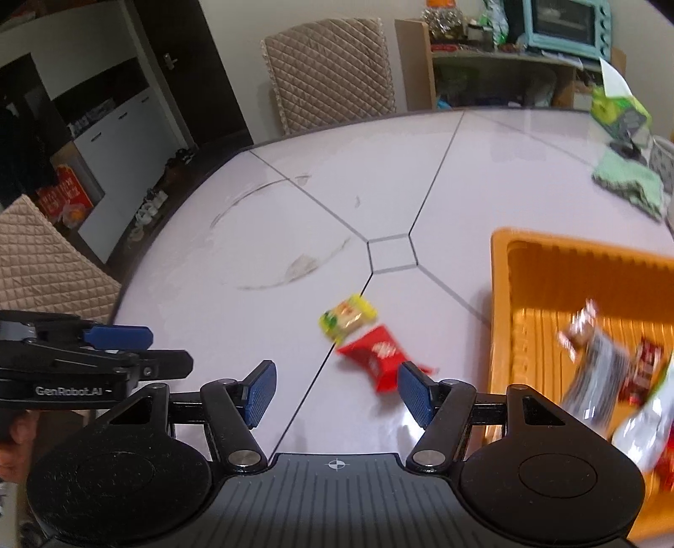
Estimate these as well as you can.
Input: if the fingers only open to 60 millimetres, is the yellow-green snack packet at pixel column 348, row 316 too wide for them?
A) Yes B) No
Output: B
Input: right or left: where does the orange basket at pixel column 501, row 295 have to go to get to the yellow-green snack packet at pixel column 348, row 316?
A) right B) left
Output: B
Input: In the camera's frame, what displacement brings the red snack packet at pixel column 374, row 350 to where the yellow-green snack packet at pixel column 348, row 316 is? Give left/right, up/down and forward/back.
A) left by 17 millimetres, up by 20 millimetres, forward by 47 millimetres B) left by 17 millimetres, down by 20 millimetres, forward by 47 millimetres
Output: A
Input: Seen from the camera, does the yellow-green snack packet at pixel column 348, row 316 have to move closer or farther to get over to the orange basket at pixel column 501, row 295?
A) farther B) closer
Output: B
